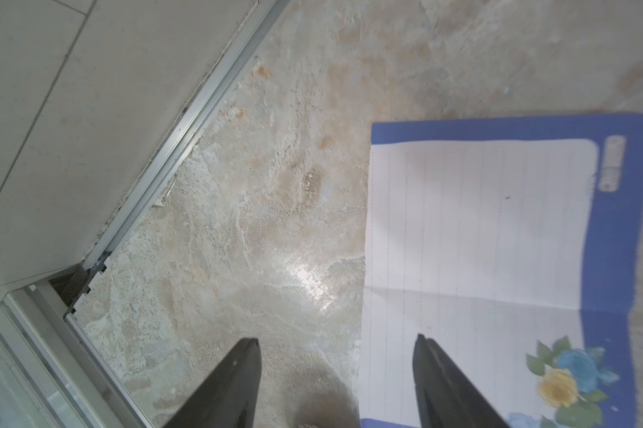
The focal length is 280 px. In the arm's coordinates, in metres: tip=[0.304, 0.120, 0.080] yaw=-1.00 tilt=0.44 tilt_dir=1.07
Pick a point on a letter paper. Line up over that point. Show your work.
Letter paper: pixel (481, 251)
Where the gripper would land: (363, 272)
Error right in the image ≈ 0.061 m
Error up in the image ≈ 0.017 m
Image right, in the arm's axes = (cos(yaw), sin(yaw)) = (cos(-1.00), sin(-1.00)) = (0.540, -0.841)
Image up, in the arm's axes = (-sin(yaw), cos(yaw)) = (0.841, 0.540)
Move = error right * image right + error up * image up = 0.061 * (0.540, -0.841) + 0.017 * (0.841, 0.540) = (0.047, -0.042) m
New position = tip + move = (0.304, 0.120) + (0.047, -0.042) = (0.351, 0.078) m
Distance to move = sqrt(0.047^2 + (-0.042)^2) = 0.063 m
Lined up before the move (within 0.02 m)? 0.063 >= 0.02, so no
